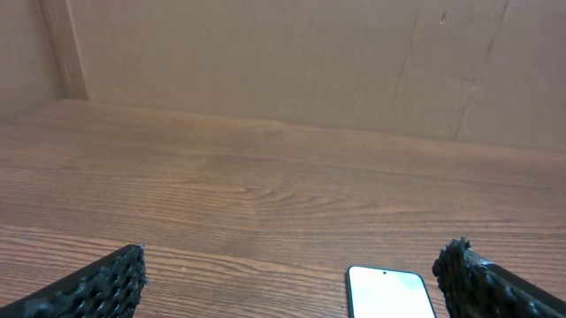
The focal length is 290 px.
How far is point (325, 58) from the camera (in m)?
0.55
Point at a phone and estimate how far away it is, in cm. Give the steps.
Pixel: (387, 294)
Opposite edges: (348, 291), (426, 291)
Size in the image = 426 - 348 = 78 px
True size: about 7.5 cm
Distance = focal length * true size / size in the image = 290 * 7.5 / 78 = 27.9 cm
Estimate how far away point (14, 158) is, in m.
0.43
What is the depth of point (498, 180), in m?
0.47
